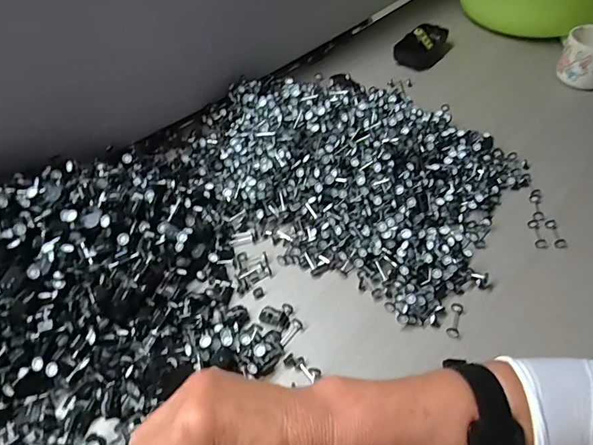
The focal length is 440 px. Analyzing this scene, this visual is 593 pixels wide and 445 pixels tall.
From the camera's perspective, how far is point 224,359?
0.358 meters

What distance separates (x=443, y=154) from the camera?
49.4 cm

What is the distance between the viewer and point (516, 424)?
0.835 ft

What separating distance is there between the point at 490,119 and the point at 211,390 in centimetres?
48.7

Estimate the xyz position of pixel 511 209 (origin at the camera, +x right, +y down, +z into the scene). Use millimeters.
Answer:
(236, -14, 467)

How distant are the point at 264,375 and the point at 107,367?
0.126 metres

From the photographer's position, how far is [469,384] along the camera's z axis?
0.266m

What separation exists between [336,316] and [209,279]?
4.92 inches

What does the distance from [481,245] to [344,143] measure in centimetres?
17.5

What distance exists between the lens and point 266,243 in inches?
17.99

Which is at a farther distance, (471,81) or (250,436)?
(471,81)

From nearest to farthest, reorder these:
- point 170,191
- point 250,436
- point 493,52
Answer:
1. point 250,436
2. point 170,191
3. point 493,52

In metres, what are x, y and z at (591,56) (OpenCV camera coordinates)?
(0.383, -0.216, 0.549)

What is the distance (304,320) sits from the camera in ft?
1.293

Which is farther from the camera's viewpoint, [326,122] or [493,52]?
[493,52]

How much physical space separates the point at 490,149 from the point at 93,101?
51.5cm

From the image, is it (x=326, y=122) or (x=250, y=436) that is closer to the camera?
(x=250, y=436)

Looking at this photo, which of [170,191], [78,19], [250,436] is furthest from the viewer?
[78,19]

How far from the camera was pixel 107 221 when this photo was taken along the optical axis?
0.391 metres

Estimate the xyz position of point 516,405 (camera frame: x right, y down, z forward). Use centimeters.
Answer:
(13.4, 11.1, 25.8)

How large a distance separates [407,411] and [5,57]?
23.64 inches

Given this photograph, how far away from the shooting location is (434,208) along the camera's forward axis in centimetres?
45.3

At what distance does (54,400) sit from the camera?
1.177ft
